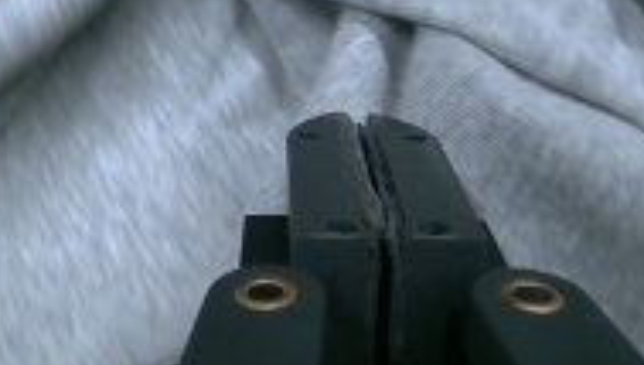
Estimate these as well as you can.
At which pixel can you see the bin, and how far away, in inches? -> Not visible
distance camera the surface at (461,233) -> Around 3.2in
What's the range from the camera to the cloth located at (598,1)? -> Around 6.0in
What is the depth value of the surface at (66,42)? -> Around 6.1in
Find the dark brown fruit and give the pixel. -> Dark brown fruit not found
